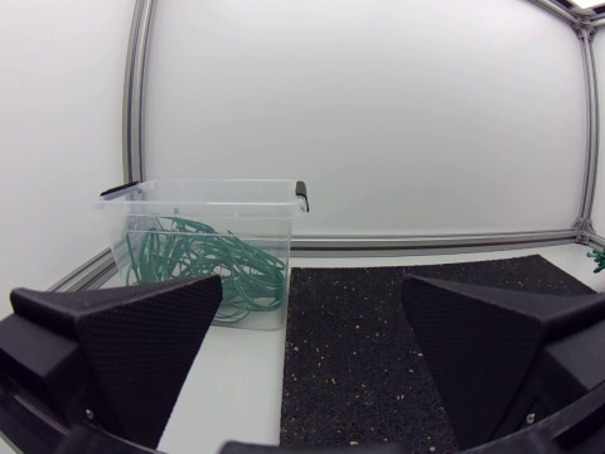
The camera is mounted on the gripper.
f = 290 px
**Tell me the distance from the viewpoint to the bin at (x=209, y=233). Use cm. Answer in JSON.**
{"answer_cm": 30.7}

**I want to know how far the bin at (x=209, y=233) is from the point at (x=366, y=179). Use cm. Answer in JSON.**
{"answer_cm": 40.7}

**In this picture, how far from the camera is the point at (x=385, y=81) (cm)? Answer in JSON.**
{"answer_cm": 54.7}

